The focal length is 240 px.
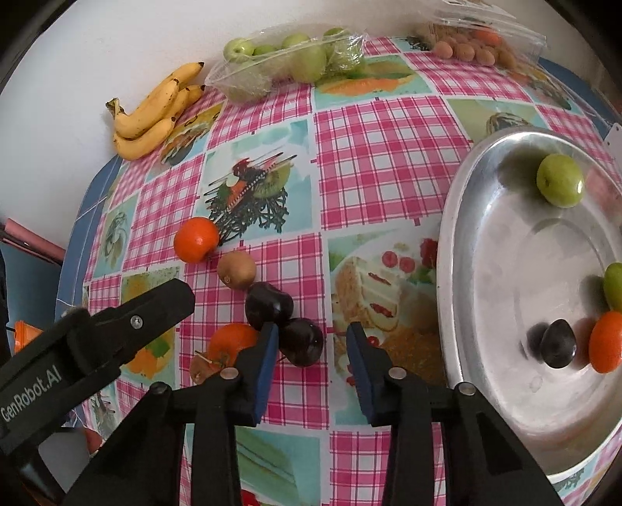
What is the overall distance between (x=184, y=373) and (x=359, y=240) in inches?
6.51

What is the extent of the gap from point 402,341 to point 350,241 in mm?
67

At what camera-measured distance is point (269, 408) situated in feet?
0.430

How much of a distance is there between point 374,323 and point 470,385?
0.226ft

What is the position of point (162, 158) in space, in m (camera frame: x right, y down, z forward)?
(-0.208, -0.154, 0.264)

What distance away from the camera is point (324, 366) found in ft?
0.425

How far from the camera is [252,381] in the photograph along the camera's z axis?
0.243ft

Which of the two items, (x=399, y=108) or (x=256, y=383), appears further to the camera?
(x=399, y=108)

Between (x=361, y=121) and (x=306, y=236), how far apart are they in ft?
0.366

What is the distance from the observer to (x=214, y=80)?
0.185 m

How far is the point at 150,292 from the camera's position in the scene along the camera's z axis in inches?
3.21

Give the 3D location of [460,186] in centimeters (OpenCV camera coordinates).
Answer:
(7.7, -4.2, 10.0)

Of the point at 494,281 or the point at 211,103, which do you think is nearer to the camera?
the point at 494,281

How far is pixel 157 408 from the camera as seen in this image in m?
0.055

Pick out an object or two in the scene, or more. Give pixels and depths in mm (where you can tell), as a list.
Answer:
- metal tray [485, 241]: 115 mm
- green fruit [560, 179]
- tangerine [605, 341]
- dark plum [301, 342]: 118 mm

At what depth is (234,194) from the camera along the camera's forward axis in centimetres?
19.1

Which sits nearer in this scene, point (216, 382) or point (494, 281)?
point (216, 382)

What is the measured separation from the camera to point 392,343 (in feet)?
0.398
